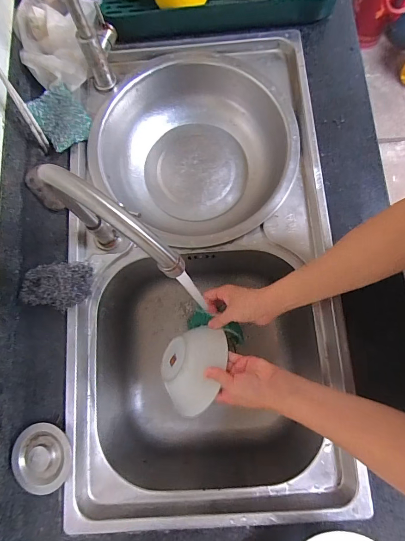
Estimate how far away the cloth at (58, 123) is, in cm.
53.7
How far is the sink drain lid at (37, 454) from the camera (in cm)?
43.0
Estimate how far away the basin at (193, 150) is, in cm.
57.5
